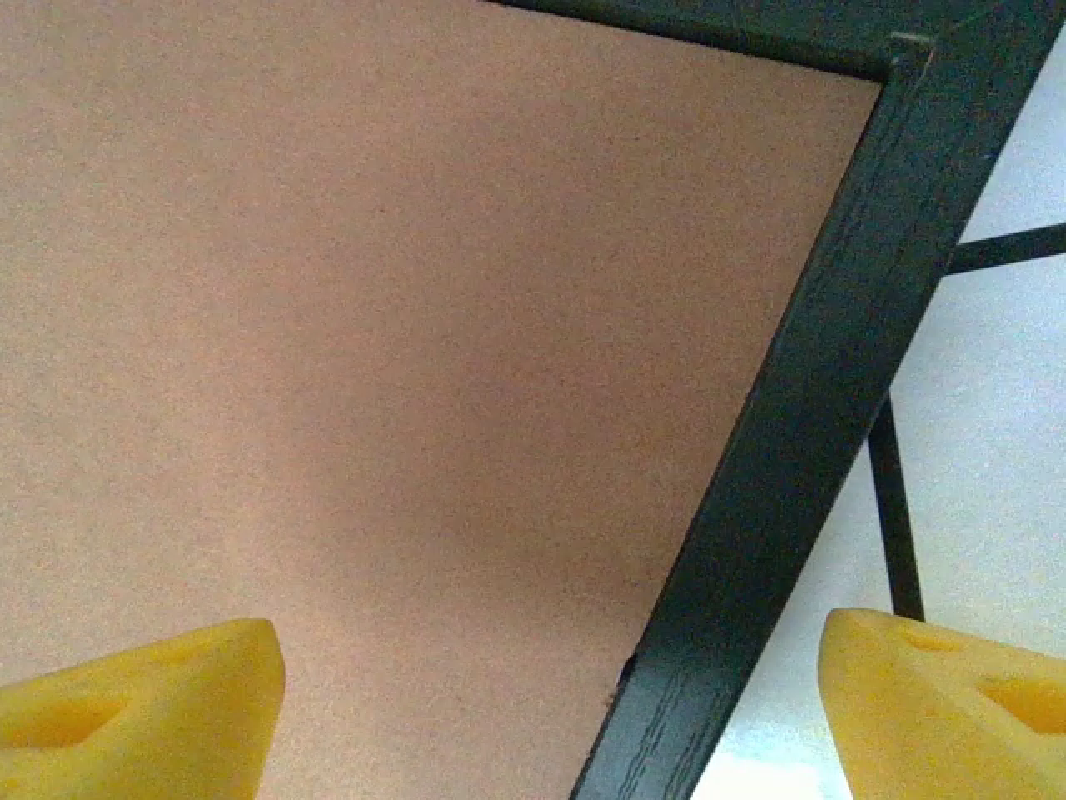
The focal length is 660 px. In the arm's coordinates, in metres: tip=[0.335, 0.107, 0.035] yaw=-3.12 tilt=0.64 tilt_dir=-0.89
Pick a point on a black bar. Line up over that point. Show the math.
Black bar: pixel (890, 487)
Going straight down, the gripper lands at: (597, 610)
Offset right in the image ≈ 0.044 m
Offset up in the image ≈ 0.022 m
Image right, in the arm's axes = (cos(yaw), sin(yaw)) = (cos(-3.12), sin(-3.12)) = (-1.000, -0.022)
Image up, in the arm's axes = (-sin(yaw), cos(yaw)) = (0.022, -1.000)
Move = offset right * image right + offset up * image up = 0.044 * (-1.000, -0.022) + 0.022 * (0.022, -1.000) = (-0.044, -0.023) m
New position = tip + move = (0.335, 0.107) + (-0.044, -0.023) = (0.291, 0.084) m
Distance to move = sqrt((-0.044)^2 + (-0.023)^2) = 0.050 m
Lined up before the move (within 0.02 m)? 0.050 >= 0.02, so no
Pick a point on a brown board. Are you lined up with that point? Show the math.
Brown board: pixel (512, 290)
Going straight down, the gripper lands at: (597, 610)
Offset right in the image ≈ -0.014 m
Offset up in the image ≈ 0.056 m
Image right, in the arm's axes = (cos(yaw), sin(yaw)) = (cos(-3.12), sin(-3.12)) = (-1.000, -0.022)
Image up, in the arm's axes = (-sin(yaw), cos(yaw)) = (0.022, -1.000)
Move = offset right * image right + offset up * image up = -0.014 * (-1.000, -0.022) + 0.056 * (0.022, -1.000) = (0.015, -0.056) m
New position = tip + move = (0.335, 0.107) + (0.015, -0.056) = (0.350, 0.051) m
Distance to move = sqrt(0.015^2 + (-0.056)^2) = 0.058 m
Lined up (within 0.02 m)? 0.058 >= 0.02, so no
